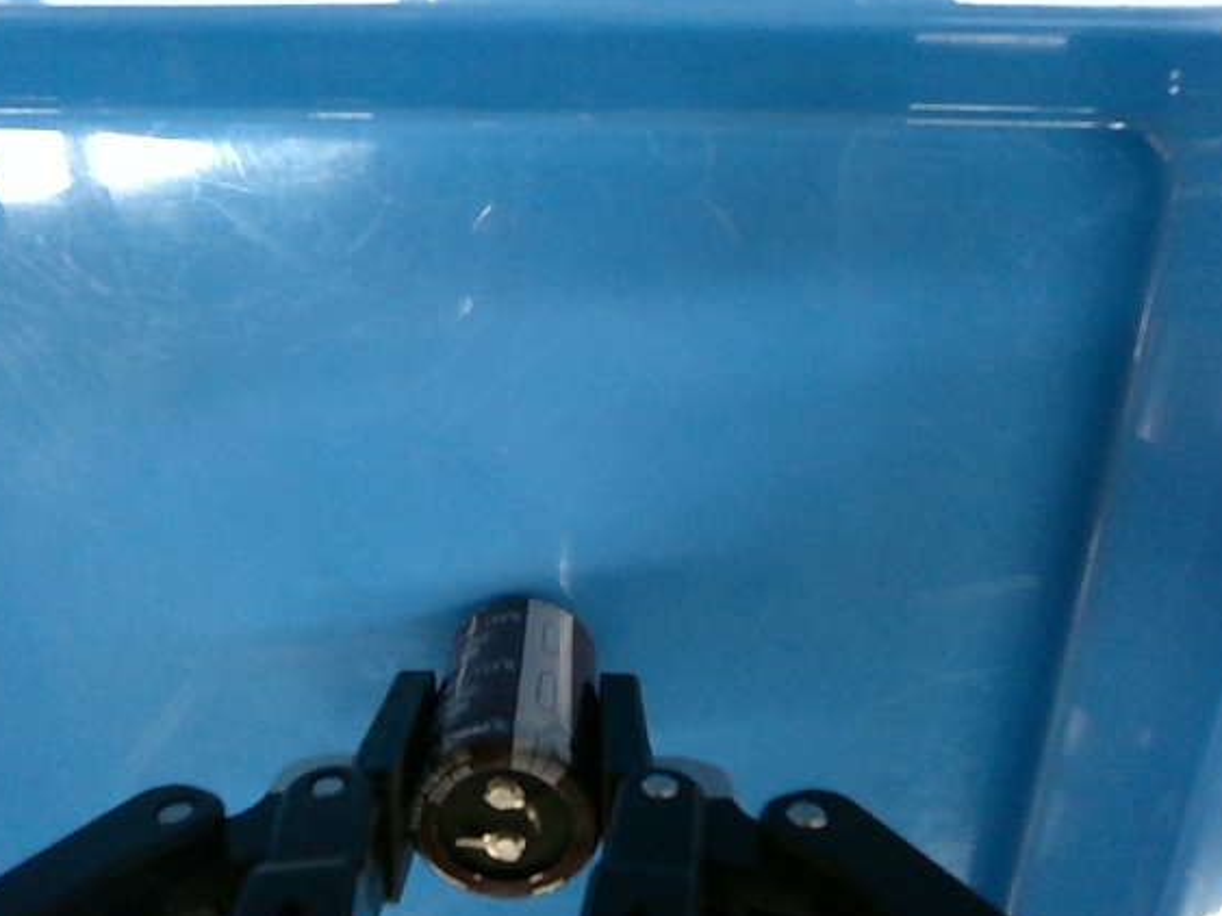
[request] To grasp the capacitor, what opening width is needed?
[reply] Approx. 2.6 centimeters.
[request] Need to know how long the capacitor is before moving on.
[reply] Approx. 5.3 centimeters.
